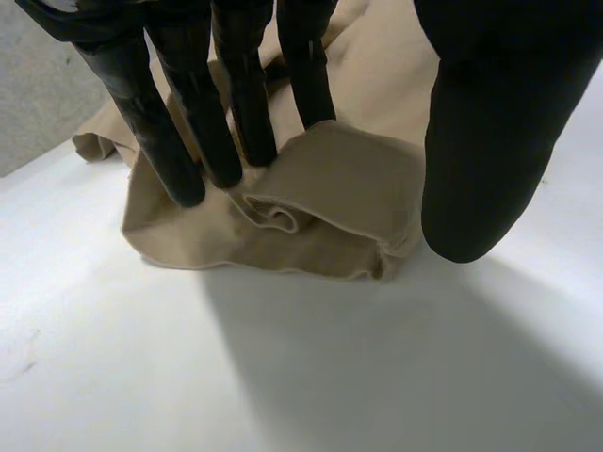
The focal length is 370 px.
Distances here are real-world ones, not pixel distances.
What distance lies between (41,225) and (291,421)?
31.4cm

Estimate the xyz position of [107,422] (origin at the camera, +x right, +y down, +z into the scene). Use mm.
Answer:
(-69, 69, 130)

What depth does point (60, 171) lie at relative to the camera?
0.448 m

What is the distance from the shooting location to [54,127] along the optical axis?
630 mm

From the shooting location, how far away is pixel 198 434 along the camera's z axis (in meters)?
0.114

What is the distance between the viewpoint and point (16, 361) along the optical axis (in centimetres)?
17.8

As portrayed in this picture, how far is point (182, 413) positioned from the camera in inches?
4.80

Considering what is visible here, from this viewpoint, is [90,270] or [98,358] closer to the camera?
[98,358]

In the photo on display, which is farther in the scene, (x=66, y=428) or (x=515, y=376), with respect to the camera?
(x=66, y=428)

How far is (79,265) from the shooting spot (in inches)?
9.07

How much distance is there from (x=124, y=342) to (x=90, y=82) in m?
0.621

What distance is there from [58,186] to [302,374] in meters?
0.396

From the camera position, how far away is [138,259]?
0.207 meters

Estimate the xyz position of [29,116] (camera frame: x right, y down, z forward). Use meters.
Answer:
(-0.453, -0.188, 0.609)

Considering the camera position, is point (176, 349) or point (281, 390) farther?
point (176, 349)

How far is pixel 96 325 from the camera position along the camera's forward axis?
175 millimetres

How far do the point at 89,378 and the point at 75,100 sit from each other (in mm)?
630
